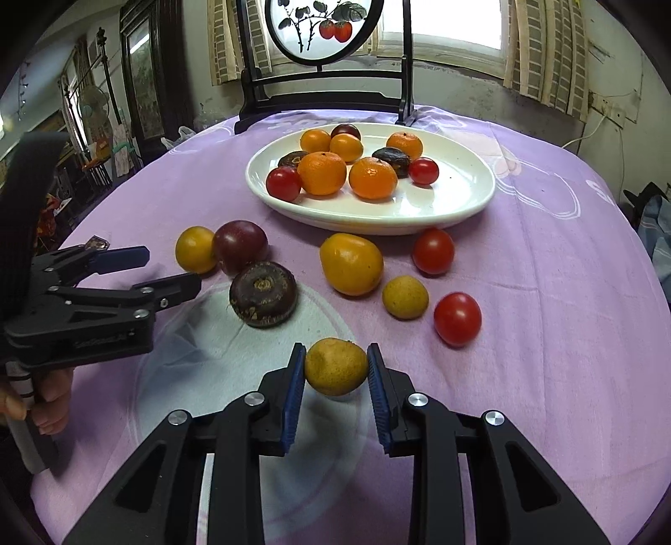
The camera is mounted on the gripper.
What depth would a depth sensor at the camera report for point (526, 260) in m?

0.177 meters.

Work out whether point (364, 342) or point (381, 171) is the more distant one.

Point (381, 171).

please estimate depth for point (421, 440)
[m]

0.062 meters.

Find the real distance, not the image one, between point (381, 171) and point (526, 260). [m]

0.148 meters.

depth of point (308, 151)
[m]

0.284 meters.

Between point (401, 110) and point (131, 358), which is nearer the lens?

Point (131, 358).

